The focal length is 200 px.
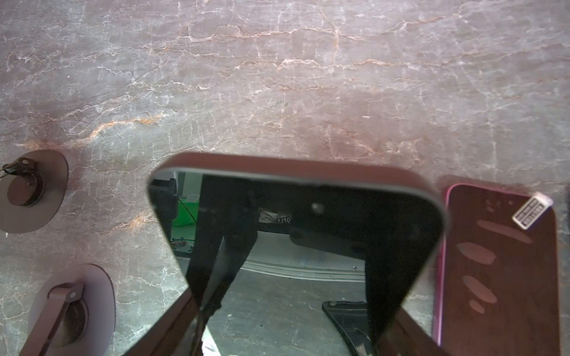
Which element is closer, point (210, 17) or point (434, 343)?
point (434, 343)

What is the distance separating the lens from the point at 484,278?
0.141m

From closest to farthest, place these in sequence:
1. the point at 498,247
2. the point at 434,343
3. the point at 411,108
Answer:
the point at 434,343
the point at 498,247
the point at 411,108

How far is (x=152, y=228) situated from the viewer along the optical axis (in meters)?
0.187

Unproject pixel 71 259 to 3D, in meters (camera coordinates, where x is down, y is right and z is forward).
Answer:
(0.076, -0.198, 0.188)

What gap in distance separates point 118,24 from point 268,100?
23.1cm

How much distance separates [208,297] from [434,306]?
0.163m

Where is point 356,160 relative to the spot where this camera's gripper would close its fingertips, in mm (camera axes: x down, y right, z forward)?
(-61, 68, 86)

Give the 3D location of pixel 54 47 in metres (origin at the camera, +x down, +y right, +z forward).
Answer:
(-0.153, -0.296, 0.260)

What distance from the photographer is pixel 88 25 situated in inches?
10.34

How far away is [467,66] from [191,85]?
0.276m

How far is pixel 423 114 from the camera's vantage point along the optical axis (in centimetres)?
18.3

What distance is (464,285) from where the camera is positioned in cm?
14.2

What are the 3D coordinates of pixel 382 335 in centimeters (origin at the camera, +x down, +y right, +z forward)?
(5.3, 3.5, 7.0)

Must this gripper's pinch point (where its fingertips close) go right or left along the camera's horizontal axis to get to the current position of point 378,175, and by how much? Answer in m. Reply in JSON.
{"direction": "right", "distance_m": 0.021}

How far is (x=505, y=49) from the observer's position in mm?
189

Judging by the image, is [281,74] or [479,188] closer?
[479,188]

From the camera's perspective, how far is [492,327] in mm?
135

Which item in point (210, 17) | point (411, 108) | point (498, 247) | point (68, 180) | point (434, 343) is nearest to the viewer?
point (434, 343)

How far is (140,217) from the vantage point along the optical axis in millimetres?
191

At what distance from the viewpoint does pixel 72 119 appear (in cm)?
22.8

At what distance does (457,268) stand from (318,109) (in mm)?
161

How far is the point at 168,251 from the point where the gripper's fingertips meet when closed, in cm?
13.3

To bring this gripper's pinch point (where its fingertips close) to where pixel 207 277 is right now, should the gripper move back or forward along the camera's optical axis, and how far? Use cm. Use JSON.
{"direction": "back", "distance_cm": 2.7}

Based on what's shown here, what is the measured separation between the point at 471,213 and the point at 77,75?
42.7cm

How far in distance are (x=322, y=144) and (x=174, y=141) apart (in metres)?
0.149
